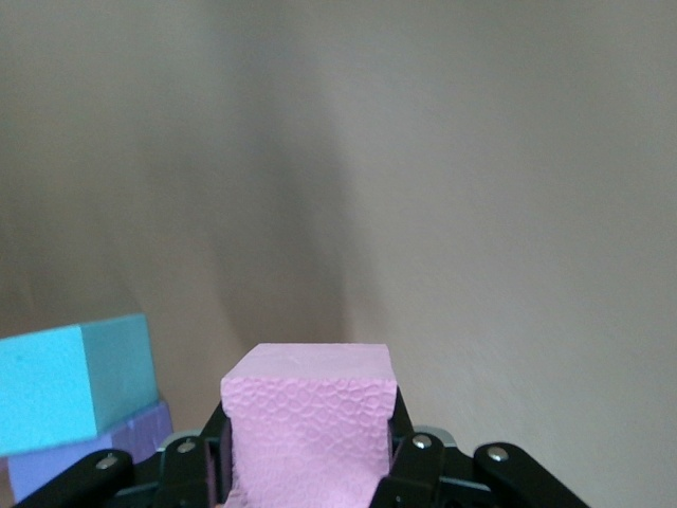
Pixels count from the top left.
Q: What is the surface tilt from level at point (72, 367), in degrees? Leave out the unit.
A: 5
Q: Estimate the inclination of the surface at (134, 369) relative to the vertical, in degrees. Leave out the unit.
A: 1
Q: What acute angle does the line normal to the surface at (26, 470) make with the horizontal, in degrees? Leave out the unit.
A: 85
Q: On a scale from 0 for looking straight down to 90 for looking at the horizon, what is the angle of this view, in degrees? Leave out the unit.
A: 7
